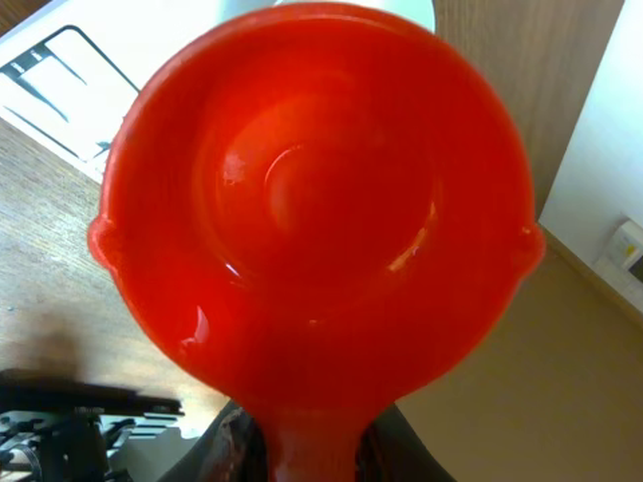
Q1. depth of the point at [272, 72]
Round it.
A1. The estimated depth of the point at [272, 72] from the camera is 8 cm.

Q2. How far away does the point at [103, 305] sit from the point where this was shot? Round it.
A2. Along the camera's viewing axis, the point at [103, 305] is 39 cm out.

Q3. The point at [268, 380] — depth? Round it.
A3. Seen from the camera, the point at [268, 380] lies at a depth of 8 cm.

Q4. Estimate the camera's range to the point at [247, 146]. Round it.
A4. The camera is separated from the point at [247, 146] by 9 cm.

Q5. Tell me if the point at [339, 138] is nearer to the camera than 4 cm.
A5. No

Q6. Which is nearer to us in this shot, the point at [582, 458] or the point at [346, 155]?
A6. Of the point at [582, 458] and the point at [346, 155], the lower depth value goes to the point at [346, 155].

